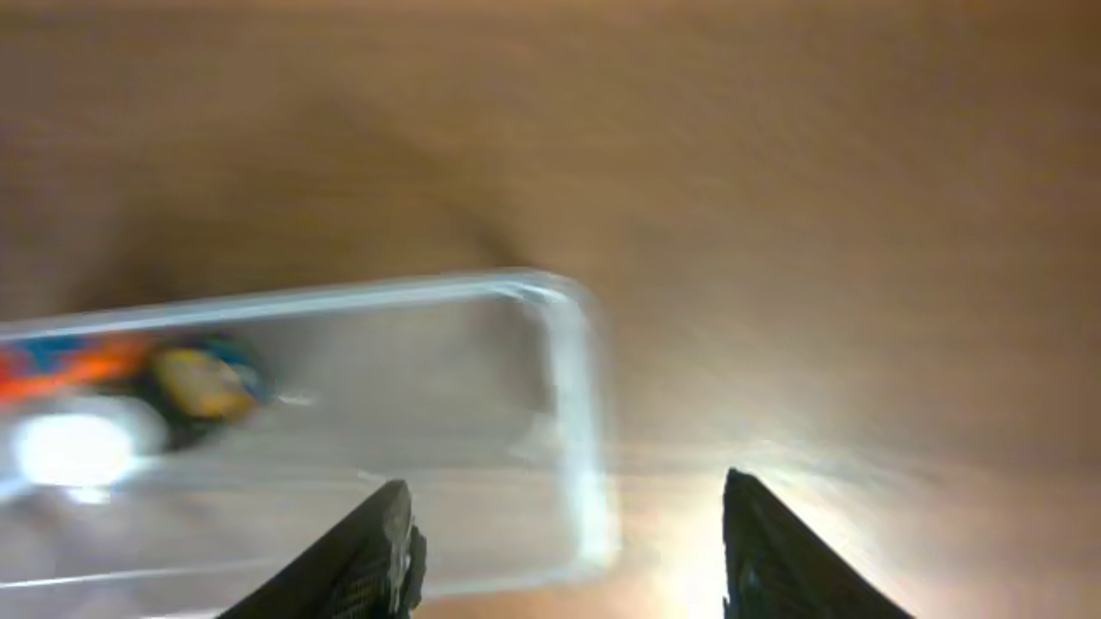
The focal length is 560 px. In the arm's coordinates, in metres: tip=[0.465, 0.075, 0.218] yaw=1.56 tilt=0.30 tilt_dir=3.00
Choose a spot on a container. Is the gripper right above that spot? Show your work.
Container: at (434, 372)
Where the gripper would land: (532, 315)
Offset right in the picture ≈ -0.057 m
Offset up in the picture ≈ -0.034 m
Picture right, in the arm's axes = (cos(yaw), sin(yaw)) = (cos(1.56), sin(1.56)) = (0.011, 1.000)
Picture up, in the arm's axes = (-sin(yaw), cos(yaw)) = (-1.000, 0.011)
Move = offset right · picture right + offset up · picture up = -0.057 · (0.011, 1.000) + (-0.034) · (-1.000, 0.011) = (0.033, -0.057) m
New position = tip + move = (0.465, 0.075) + (0.033, -0.057) = (0.498, 0.018) m
Distance to move = √(0.033² + (-0.057)²) = 0.066 m
Lined up (within 0.02 m)? 0.066 ≥ 0.02, so no
